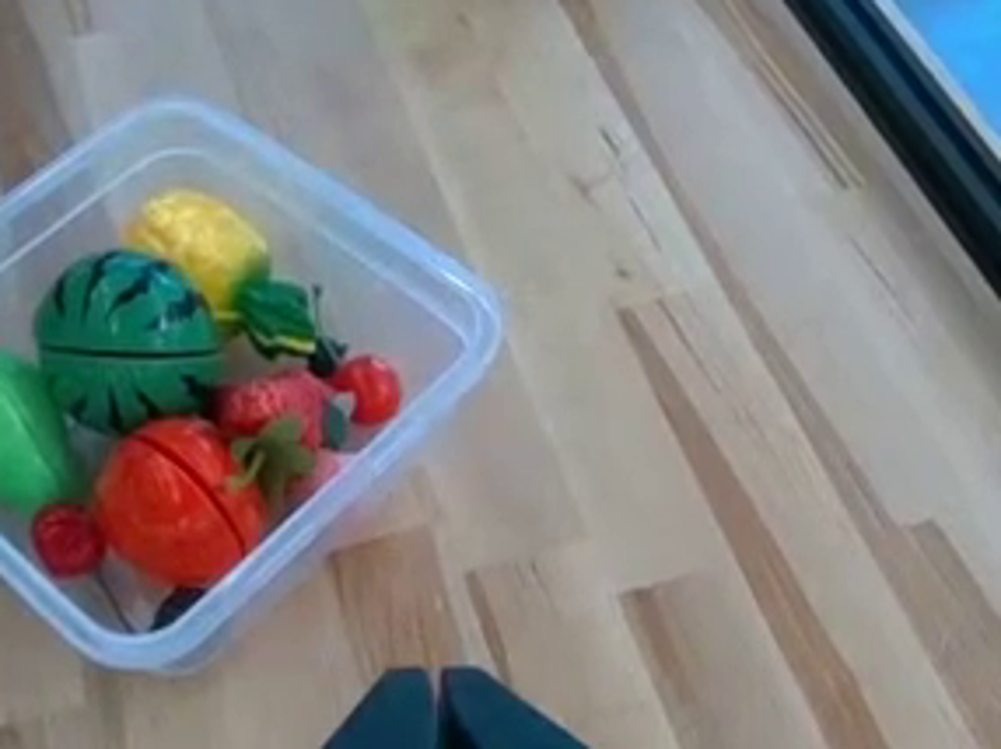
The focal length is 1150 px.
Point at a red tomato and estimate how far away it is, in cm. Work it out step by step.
Location: (180, 512)
Edge pixels: (119, 443), (236, 559)
Span in pixels = √((236 − 119)² + (559 − 443)²) = 165 px
Real span ≈ 5.1 cm
Depth = focal length × real span / span in pixels = 1150 × 5.1 / 165 = 35.5 cm
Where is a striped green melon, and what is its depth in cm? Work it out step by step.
Location: (124, 323)
Edge pixels: (127, 253), (127, 432)
Span in pixels = 432 − 253 = 179 px
Real span ≈ 5.8 cm
Depth = focal length × real span / span in pixels = 1150 × 5.8 / 179 = 37.3 cm
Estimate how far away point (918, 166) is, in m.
0.460
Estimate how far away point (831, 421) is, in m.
0.410
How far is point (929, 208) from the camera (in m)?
0.453
